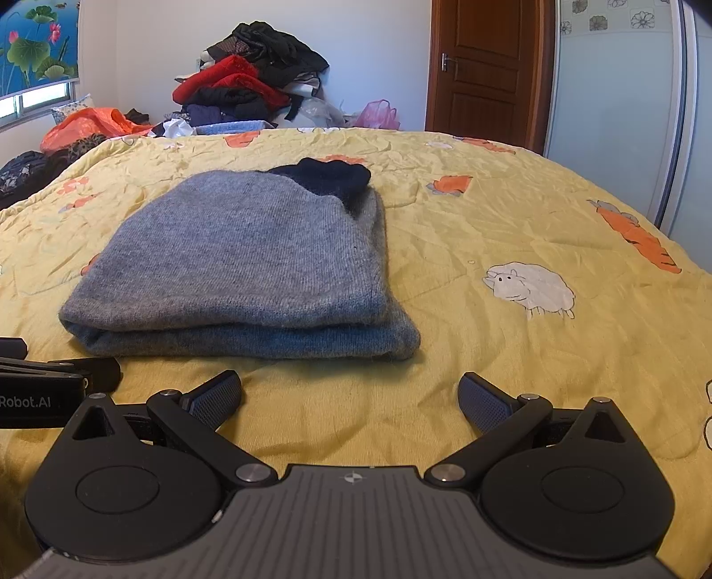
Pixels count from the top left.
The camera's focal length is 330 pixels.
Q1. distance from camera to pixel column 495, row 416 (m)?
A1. 0.101m

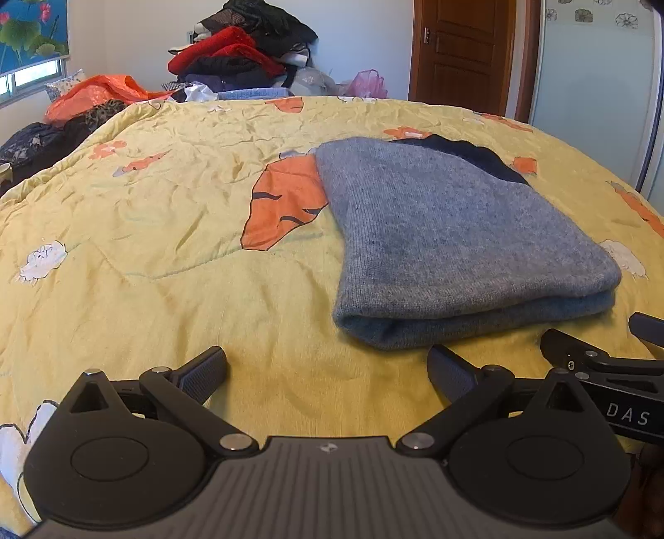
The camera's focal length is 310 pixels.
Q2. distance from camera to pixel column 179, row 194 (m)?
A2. 0.284m

